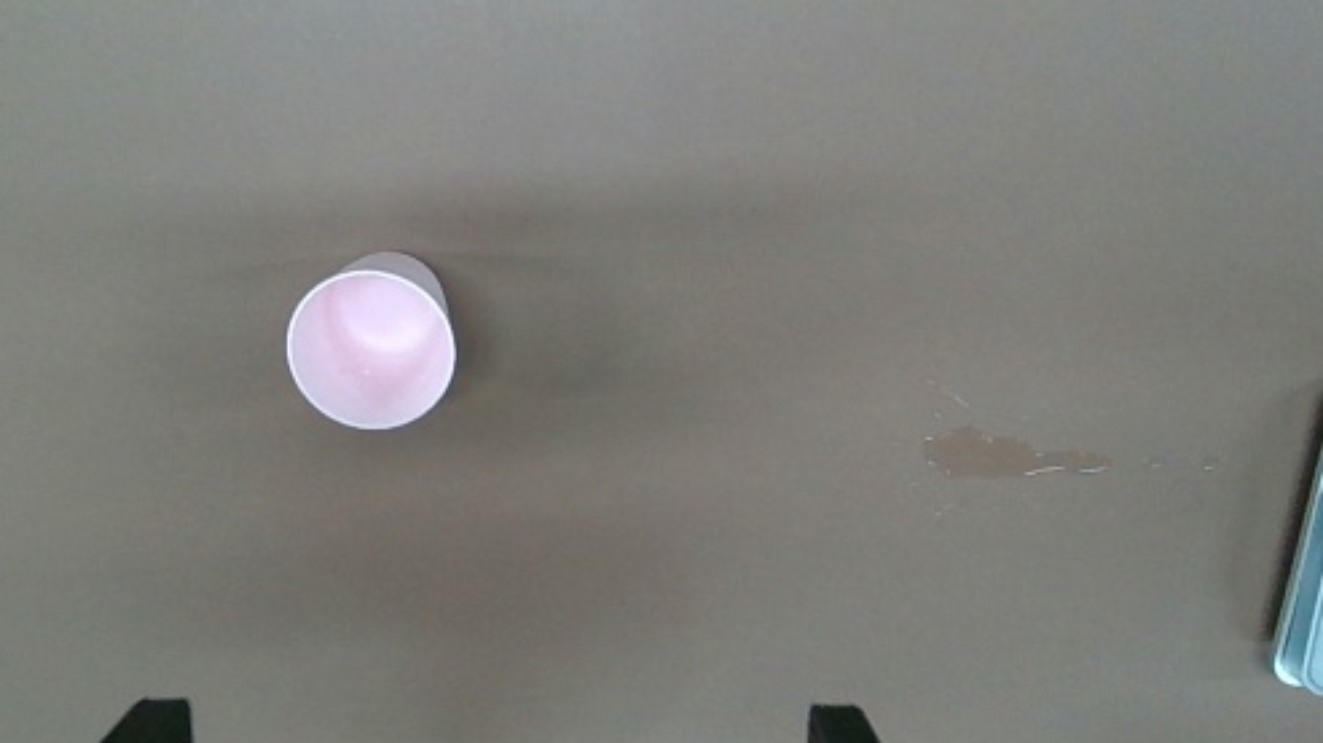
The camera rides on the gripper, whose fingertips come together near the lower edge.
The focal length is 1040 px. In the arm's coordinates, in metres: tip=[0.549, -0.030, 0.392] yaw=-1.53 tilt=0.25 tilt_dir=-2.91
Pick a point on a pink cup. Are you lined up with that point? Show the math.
Pink cup: pixel (368, 333)
Where the gripper would land: (511, 201)
Gap right in the image: about -0.078 m
Gap up in the image: about -0.066 m
Image right, in the arm's axes = (cos(yaw), sin(yaw)) = (cos(-1.53), sin(-1.53)) = (0.041, -0.999)
Image up, in the arm's axes = (-sin(yaw), cos(yaw)) = (0.999, 0.041)
Move = gap right * image right + gap up * image up = -0.078 * (0.041, -0.999) + (-0.066) * (0.999, 0.041) = (-0.069, 0.075) m
New position = tip + move = (0.549, -0.030) + (-0.069, 0.075) = (0.480, 0.045) m
Distance to move = sqrt((-0.069)^2 + 0.075^2) = 0.102 m
Lined up (within 0.02 m)? 0.102 >= 0.02, so no
